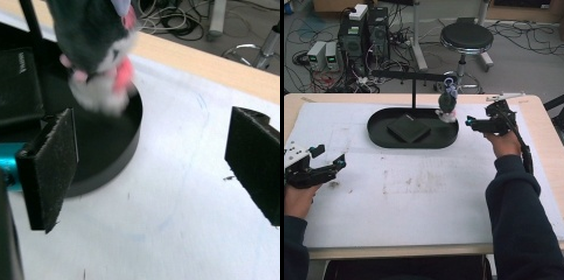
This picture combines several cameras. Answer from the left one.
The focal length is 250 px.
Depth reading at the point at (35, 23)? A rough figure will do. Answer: roughly 10 in
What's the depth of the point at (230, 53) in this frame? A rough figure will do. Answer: roughly 51 in
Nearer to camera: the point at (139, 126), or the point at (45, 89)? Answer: the point at (139, 126)
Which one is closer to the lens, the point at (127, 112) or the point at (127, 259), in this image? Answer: the point at (127, 259)
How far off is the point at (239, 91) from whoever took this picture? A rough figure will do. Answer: roughly 12 in
